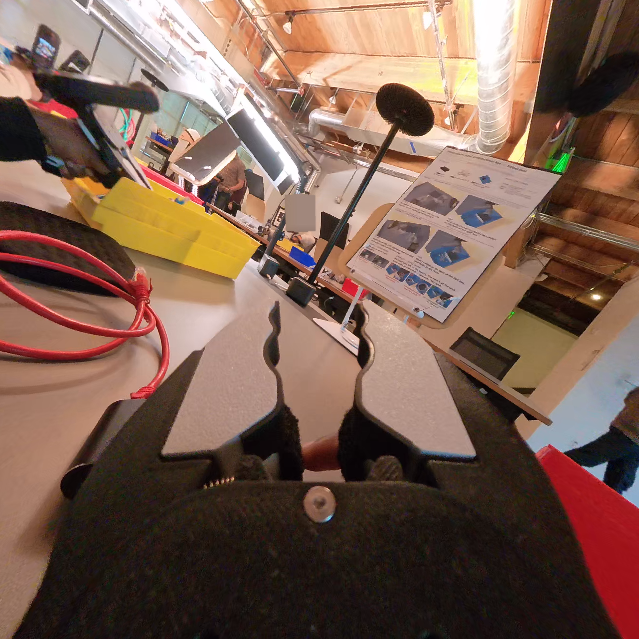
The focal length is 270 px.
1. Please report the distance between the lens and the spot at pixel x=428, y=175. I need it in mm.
Approximately 716 mm.
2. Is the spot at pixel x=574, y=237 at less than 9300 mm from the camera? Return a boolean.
true
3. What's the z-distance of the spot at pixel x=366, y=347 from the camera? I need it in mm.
It's about 97 mm away.
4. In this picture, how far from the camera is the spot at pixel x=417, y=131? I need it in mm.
I'd say 1782 mm.
